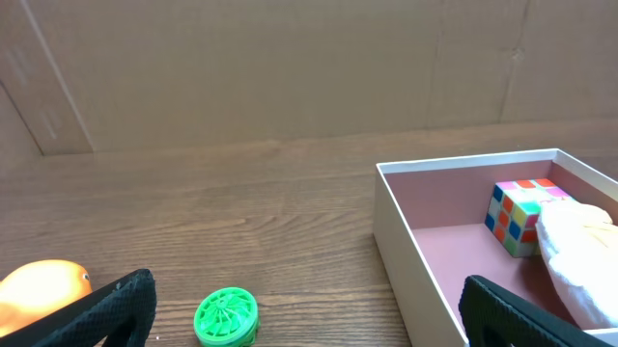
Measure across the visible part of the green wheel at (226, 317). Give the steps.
Actual span ≈ 5.3 cm
Edges: (194, 317), (258, 317)
Apparent span = 258 - 194 = 64 px
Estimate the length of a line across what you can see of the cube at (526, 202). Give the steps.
Actual span ≈ 8.1 cm
Edges: (502, 244), (541, 179)
Apparent span = √((541 - 502)² + (244 - 179)²) = 76 px
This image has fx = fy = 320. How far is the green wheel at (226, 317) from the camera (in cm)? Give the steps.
Distance = focal length × actual span / apparent span = 320 × 5.3 / 64 = 26.5 cm
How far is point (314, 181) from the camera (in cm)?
46.8
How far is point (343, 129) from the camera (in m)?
0.605
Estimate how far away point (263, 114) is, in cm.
58.5
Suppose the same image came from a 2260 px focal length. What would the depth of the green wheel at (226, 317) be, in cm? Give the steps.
Distance = focal length × actual span / apparent span = 2260 × 5.3 / 64 = 187.2 cm
